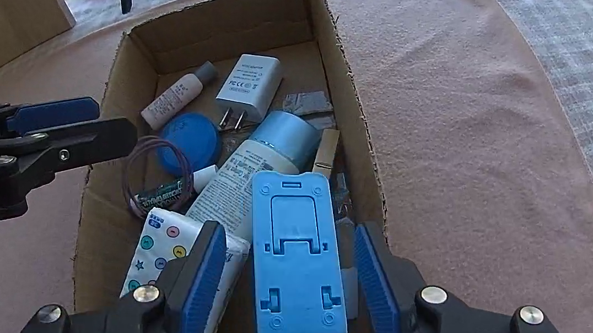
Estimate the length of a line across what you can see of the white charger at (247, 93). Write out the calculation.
Physical size ≈ 3.8 cm
Edges: (224, 83), (270, 103)
Size in pixels = sqrt((270 - 224)^2 + (103 - 83)^2) = 50 px
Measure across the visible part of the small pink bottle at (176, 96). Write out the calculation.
Physical size ≈ 7.2 cm
Edges: (146, 123), (214, 65)
Size in pixels = sqrt((214 - 146)^2 + (123 - 65)^2) = 89 px
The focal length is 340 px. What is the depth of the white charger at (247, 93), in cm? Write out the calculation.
Distance = focal length * physical size / size in pixels = 340 * 3.8 / 50 = 25.8 cm
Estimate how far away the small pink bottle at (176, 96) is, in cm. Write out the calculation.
Distance = focal length * physical size / size in pixels = 340 * 7.2 / 89 = 27.5 cm
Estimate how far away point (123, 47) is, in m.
0.251
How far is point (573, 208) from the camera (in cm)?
17.6
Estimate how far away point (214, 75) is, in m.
0.274
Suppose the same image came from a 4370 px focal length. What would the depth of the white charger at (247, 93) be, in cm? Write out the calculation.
Distance = focal length * physical size / size in pixels = 4370 * 3.8 / 50 = 332.1 cm
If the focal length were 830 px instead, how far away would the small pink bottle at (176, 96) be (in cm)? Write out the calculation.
Distance = focal length * physical size / size in pixels = 830 * 7.2 / 89 = 67.1 cm
